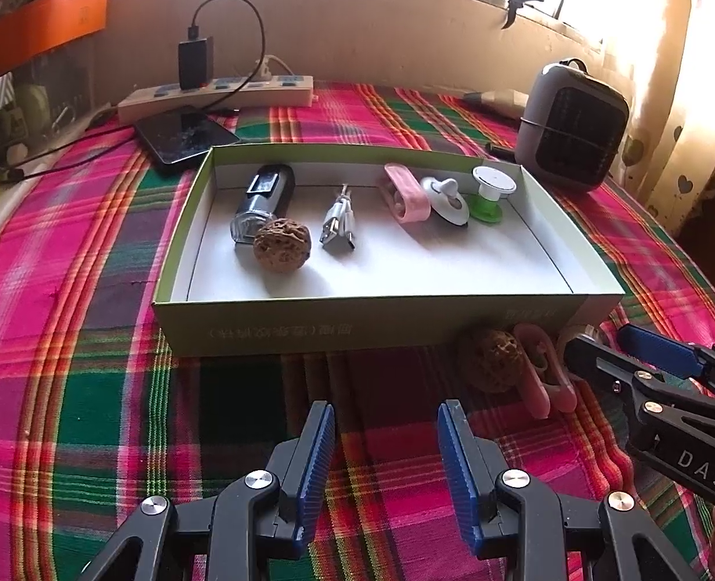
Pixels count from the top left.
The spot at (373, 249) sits 21 centimeters from the camera.
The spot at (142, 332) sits 16 centimeters from the camera.
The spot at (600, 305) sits 17 centimeters from the camera.
